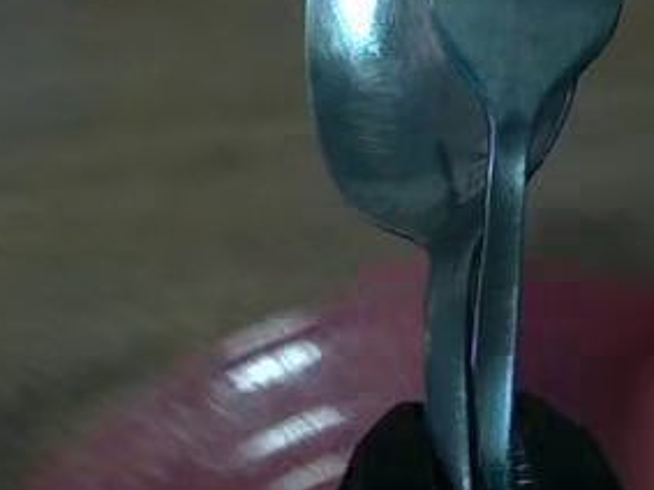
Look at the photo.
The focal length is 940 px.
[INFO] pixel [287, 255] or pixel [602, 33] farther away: pixel [287, 255]
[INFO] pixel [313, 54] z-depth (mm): 129
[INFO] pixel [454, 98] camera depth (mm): 114
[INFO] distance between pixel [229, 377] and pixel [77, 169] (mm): 135
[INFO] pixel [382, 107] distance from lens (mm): 120
